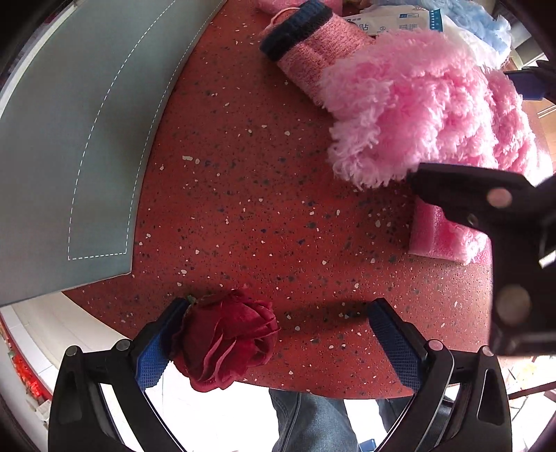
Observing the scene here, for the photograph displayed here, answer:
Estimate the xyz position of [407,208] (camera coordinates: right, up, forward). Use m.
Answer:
(0.076, 0.018, 0.111)

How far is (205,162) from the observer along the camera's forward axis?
0.359ft

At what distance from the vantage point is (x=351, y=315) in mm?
111

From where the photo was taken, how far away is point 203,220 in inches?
4.31

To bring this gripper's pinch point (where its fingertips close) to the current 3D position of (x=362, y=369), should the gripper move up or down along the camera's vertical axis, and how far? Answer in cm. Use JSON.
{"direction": "down", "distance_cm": 4.9}

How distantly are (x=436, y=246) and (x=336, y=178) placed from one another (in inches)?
2.59

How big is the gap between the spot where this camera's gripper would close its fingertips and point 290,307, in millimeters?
21

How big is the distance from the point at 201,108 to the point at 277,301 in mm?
124

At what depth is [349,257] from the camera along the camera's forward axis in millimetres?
110

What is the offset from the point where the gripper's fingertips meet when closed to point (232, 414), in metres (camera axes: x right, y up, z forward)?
(-0.216, -0.771, 0.587)

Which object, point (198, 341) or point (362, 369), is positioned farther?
point (362, 369)

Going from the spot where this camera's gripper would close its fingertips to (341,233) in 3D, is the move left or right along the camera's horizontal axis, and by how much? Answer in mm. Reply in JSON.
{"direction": "right", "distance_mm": 33}

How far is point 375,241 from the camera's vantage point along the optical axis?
0.362 ft

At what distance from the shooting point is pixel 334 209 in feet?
0.361

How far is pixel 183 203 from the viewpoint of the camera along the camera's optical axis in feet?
0.359

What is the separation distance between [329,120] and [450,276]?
0.428 feet

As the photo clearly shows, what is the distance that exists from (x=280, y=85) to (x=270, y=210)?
8.0 cm

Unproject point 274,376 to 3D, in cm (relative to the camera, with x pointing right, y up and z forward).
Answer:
(-0.4, -8.3, 11.0)

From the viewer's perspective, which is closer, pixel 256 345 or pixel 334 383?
pixel 256 345

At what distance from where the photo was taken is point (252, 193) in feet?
0.360

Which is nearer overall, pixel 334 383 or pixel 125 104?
pixel 125 104

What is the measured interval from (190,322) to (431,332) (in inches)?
6.00

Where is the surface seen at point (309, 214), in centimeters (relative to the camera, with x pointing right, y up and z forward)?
(1.5, 1.2, 11.0)

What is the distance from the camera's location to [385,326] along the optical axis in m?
0.087
